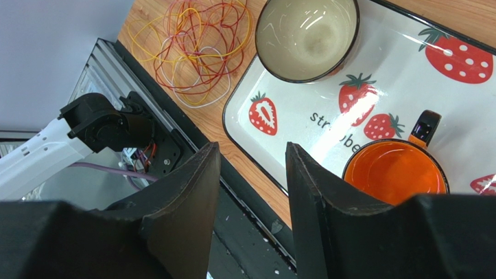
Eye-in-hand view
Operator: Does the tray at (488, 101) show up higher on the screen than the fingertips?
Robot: yep
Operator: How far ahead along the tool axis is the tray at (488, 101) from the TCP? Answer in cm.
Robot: 11.6
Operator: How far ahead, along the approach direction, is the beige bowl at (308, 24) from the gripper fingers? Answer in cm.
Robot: 25.8
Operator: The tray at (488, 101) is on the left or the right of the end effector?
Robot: right
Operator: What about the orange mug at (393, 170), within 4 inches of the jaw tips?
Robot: nope
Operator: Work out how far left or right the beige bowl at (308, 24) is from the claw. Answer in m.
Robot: 0.073 right
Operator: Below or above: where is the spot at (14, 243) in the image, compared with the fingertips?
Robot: below
